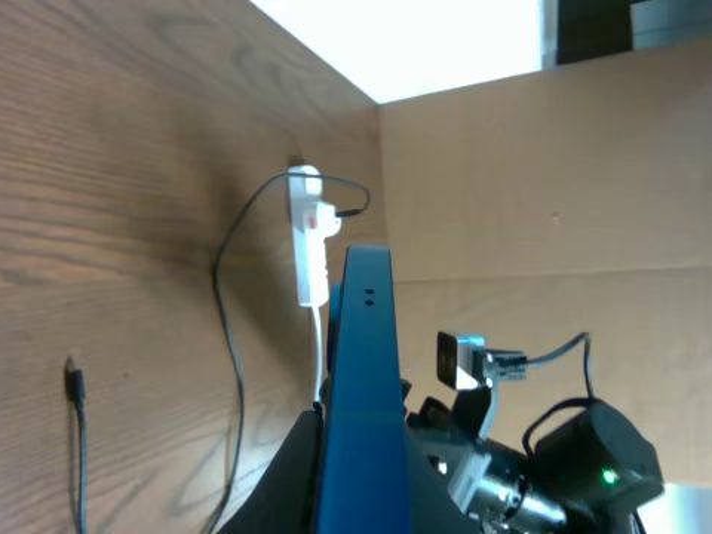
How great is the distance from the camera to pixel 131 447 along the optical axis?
1.375ft

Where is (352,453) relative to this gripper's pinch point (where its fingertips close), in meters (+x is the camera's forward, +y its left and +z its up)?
(-0.023, 0.000, 0.006)

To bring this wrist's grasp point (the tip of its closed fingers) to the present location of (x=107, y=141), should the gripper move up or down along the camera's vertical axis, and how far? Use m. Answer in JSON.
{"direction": "up", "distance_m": 0.142}

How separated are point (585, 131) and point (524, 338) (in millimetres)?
424

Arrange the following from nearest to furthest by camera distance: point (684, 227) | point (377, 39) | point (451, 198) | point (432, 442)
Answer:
point (432, 442), point (377, 39), point (684, 227), point (451, 198)

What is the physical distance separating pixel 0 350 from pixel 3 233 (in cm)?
8.0

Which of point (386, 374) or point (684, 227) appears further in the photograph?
point (684, 227)

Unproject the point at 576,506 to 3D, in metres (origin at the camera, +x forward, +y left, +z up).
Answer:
(0.349, -0.161, -0.175)

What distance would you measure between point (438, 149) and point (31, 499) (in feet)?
3.008

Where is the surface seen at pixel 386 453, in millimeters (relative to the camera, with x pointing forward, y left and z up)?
(73, -5, -28)

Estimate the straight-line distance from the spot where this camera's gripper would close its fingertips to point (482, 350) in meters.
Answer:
0.284

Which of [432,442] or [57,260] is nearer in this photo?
[432,442]

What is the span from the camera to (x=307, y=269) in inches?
27.91

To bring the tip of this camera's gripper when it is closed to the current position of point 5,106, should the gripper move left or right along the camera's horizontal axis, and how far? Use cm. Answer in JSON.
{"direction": "left", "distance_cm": 24.5}

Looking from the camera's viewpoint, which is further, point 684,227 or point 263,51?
point 684,227

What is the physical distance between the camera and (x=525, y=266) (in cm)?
97.9

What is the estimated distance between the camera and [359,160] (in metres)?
0.985

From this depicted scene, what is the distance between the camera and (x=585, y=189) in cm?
92.5

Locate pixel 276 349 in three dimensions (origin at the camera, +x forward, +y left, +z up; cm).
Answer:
(65.3, 10.8, -11.1)

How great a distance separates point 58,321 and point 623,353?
36.53 inches

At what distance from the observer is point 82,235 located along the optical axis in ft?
1.268

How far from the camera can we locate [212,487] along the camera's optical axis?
1.687ft

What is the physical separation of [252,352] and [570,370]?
66.4 centimetres

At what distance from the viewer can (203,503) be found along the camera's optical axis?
50.0 centimetres

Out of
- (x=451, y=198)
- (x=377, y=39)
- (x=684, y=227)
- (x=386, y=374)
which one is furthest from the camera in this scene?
(x=451, y=198)

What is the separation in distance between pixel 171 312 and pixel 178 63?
0.854 ft

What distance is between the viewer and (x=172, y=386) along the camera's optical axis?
470 mm
